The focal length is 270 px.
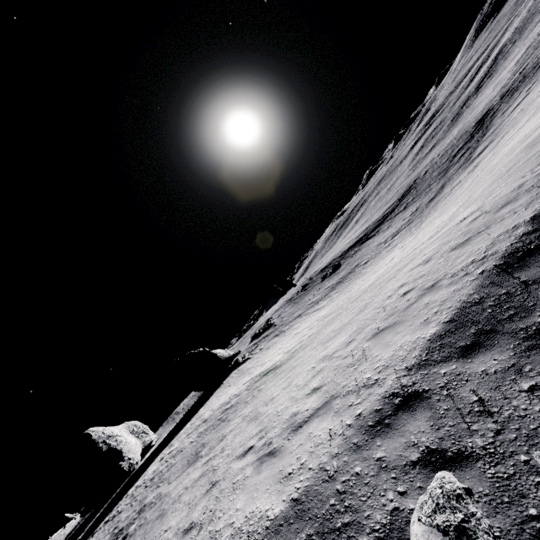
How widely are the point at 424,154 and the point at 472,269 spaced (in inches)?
2528

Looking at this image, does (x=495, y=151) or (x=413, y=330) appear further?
(x=495, y=151)

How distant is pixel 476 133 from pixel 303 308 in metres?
31.6

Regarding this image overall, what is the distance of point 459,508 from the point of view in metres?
2.47

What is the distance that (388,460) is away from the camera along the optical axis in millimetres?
3797

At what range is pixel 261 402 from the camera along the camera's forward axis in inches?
450

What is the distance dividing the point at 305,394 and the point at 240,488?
8.93 ft

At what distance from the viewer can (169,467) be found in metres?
15.8

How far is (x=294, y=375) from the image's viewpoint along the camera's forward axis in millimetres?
10688

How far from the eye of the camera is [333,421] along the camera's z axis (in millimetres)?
5285

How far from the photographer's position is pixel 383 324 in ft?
25.3

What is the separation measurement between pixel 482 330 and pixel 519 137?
21513 millimetres

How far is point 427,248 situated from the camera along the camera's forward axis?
38.5ft

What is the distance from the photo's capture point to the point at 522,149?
43.6ft

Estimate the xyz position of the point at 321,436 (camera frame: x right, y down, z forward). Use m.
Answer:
(0.97, 3.18, 5.15)

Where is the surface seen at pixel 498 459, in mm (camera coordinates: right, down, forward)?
(2567, 2131, 3037)

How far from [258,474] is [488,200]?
479 inches

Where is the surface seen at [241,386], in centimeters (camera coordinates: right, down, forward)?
(-225, 924, 2152)

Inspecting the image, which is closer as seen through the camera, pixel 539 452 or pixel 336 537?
pixel 539 452

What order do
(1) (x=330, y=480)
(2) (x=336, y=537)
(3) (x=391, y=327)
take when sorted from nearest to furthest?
1. (2) (x=336, y=537)
2. (1) (x=330, y=480)
3. (3) (x=391, y=327)

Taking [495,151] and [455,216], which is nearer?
[455,216]

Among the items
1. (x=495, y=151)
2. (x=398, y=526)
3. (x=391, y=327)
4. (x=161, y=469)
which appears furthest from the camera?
(x=495, y=151)

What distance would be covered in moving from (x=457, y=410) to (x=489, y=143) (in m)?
33.6
